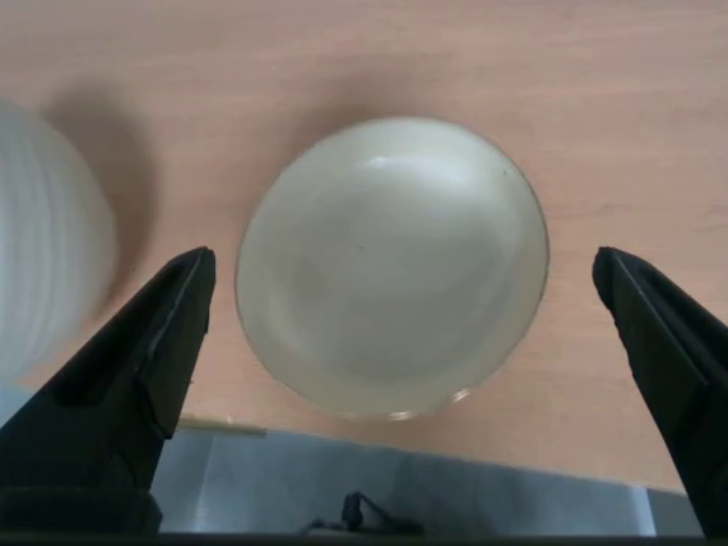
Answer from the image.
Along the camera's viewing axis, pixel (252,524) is 976 millimeters out.
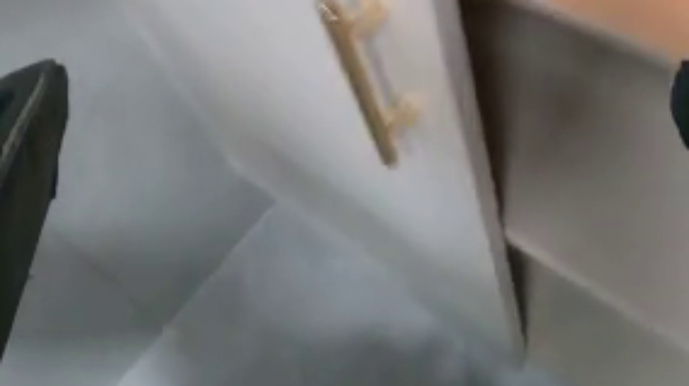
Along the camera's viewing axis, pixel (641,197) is 538 millimeters out.
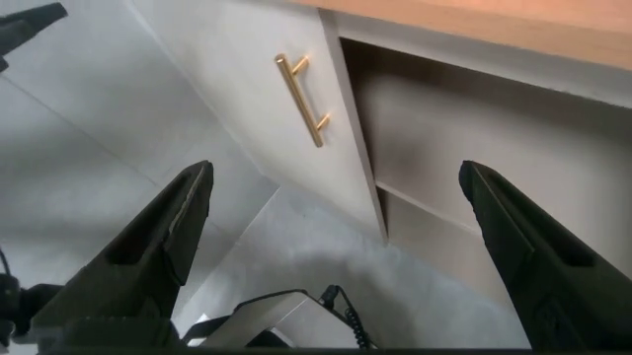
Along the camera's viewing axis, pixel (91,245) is 675 millimeters out.
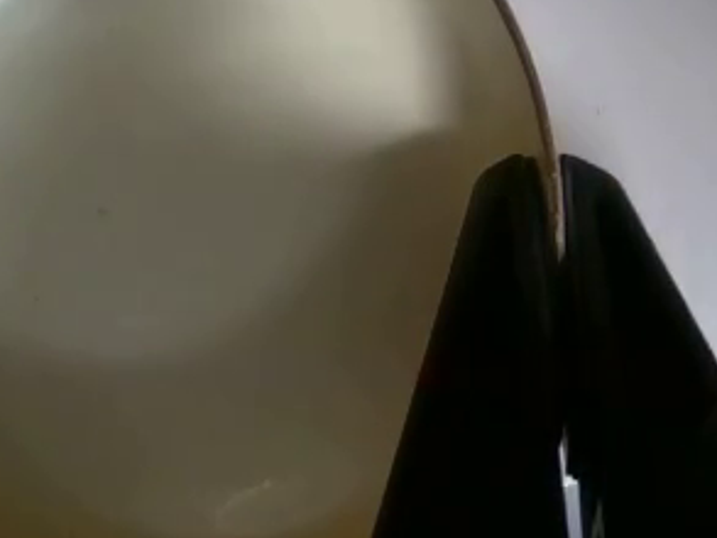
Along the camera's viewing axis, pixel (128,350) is 194 millimeters out.
